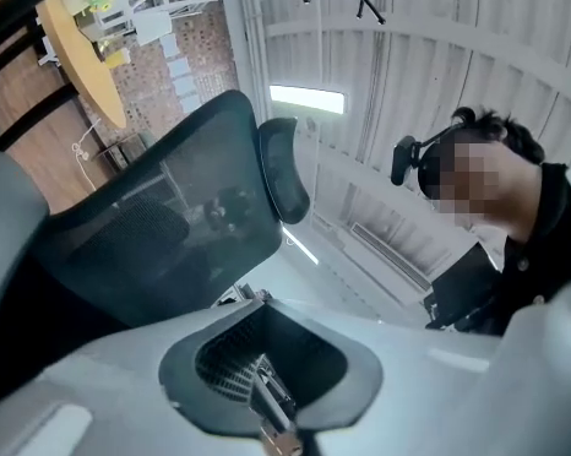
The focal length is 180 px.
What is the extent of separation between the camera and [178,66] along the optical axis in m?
1.517

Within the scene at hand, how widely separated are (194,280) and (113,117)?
1.989 feet

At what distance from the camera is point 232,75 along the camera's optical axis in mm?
2005

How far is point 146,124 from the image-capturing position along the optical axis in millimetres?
1683

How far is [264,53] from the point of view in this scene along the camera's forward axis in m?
1.780

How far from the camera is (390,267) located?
7.791 feet

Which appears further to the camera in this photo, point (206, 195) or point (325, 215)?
point (325, 215)

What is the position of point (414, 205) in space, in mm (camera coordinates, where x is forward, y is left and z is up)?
(1829, -1398, 209)

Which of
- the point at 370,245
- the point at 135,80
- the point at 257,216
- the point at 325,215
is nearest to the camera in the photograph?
the point at 257,216

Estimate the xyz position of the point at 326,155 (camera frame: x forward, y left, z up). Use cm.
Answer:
(240.3, -57.9, 98.0)

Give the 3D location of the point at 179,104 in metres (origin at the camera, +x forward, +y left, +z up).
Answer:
(1.814, 1.336, 1.580)

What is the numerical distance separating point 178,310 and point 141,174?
35.6 cm

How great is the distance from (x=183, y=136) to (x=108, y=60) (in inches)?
34.67

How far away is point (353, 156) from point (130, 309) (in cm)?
251.4

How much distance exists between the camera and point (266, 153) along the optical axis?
461 mm

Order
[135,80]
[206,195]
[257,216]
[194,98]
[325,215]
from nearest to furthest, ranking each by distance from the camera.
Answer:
[206,195], [257,216], [135,80], [194,98], [325,215]

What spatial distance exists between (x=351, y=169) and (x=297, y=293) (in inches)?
110.25

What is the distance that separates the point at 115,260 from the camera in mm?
263

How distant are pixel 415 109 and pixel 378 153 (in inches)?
25.84

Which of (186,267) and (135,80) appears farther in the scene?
(135,80)

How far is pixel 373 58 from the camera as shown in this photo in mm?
1294

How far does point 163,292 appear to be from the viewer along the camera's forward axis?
37.1 cm

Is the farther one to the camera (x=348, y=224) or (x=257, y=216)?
(x=348, y=224)
